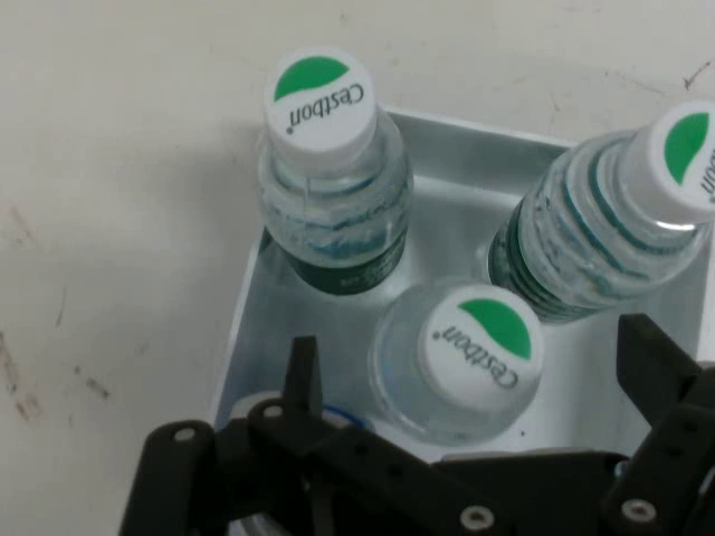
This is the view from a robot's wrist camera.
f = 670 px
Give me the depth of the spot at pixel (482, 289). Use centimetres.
approximately 17.5cm
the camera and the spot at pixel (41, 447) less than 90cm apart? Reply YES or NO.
YES
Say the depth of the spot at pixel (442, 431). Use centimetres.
approximately 19.5cm
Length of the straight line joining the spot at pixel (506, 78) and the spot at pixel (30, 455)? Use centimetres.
approximately 33.0cm
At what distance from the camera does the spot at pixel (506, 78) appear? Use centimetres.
approximately 39.3cm
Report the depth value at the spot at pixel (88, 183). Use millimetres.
approximately 381mm
